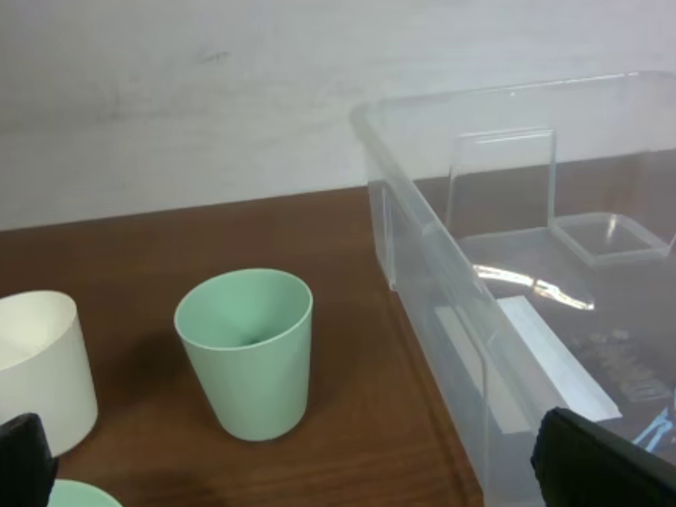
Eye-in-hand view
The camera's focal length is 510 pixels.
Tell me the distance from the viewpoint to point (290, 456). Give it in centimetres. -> approx. 29.6 cm
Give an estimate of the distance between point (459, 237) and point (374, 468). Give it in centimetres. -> approx. 27.8 cm
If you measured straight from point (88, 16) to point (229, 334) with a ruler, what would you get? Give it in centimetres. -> approx. 40.1 cm
